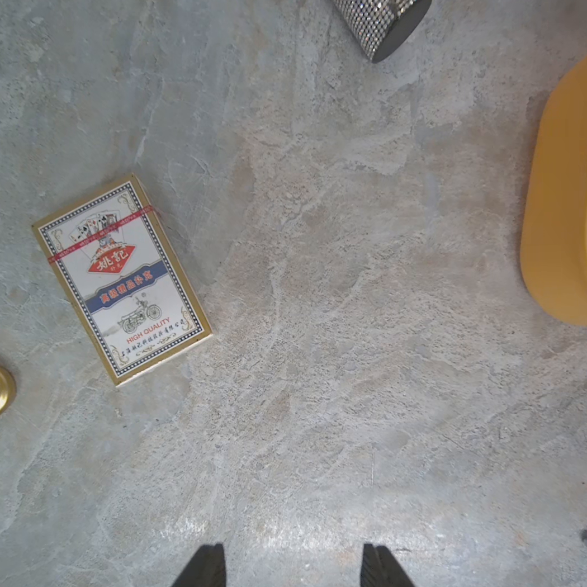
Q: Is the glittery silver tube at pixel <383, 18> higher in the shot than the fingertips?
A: Yes.
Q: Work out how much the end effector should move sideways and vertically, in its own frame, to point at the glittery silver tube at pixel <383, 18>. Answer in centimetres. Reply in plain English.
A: The alignment correction needed for the glittery silver tube at pixel <383, 18> in the gripper's own frame is 4.1cm right and 13.7cm up.
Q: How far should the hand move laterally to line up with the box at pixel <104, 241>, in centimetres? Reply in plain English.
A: To line the gripper up with the box at pixel <104, 241>, it needs to move 9.9cm left.
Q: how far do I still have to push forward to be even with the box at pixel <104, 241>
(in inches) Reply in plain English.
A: Along where the gripper points, the separation between its tips and the box at pixel <104, 241> is 5.1in.
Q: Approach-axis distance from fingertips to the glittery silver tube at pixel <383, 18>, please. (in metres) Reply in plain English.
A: Counting only the direction the gripper points, the glittery silver tube at pixel <383, 18> is ahead of the jaw tips by 0.166m.
